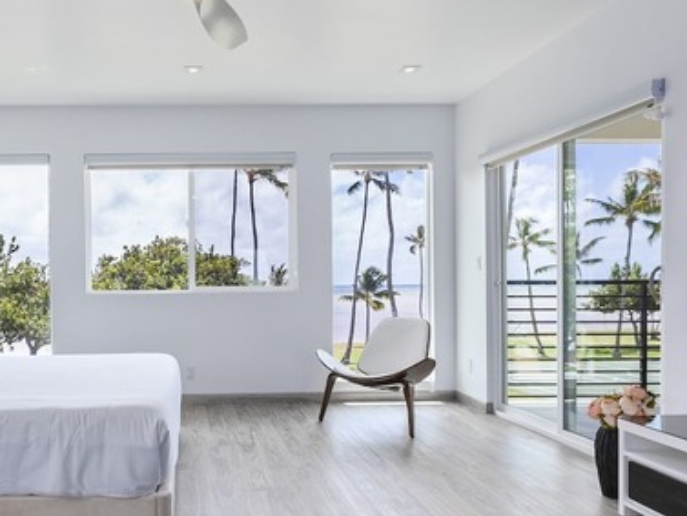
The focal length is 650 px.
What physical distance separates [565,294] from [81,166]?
3.84m

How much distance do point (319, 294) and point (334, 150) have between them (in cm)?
128

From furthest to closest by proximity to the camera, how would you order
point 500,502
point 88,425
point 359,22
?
point 359,22, point 500,502, point 88,425

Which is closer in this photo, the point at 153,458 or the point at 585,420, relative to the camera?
the point at 153,458

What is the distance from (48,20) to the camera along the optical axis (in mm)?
3535

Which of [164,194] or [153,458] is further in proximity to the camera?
[164,194]

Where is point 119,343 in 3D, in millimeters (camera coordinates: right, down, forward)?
(-1948, 745, 5388)

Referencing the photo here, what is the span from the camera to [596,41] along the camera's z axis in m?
4.21

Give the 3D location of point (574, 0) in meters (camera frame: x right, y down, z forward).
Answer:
(1.21, -1.41, 3.99)

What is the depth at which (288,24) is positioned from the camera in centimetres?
392

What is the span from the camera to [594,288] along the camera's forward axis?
4.36m

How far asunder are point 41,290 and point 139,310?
2.90 feet

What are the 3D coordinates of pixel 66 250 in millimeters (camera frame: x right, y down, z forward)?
(-2387, -68, 5275)

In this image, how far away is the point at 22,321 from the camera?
206 inches

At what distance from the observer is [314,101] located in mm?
5715

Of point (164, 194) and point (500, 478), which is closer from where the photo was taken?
point (500, 478)

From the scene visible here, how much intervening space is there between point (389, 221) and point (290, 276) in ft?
3.37

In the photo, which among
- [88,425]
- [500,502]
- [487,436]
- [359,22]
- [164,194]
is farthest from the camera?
[164,194]

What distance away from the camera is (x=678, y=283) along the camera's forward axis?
3.54 meters

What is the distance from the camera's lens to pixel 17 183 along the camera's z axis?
5283 millimetres

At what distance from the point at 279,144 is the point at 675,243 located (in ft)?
10.5

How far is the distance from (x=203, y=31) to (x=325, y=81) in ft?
4.68

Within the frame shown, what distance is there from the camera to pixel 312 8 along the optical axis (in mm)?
3712
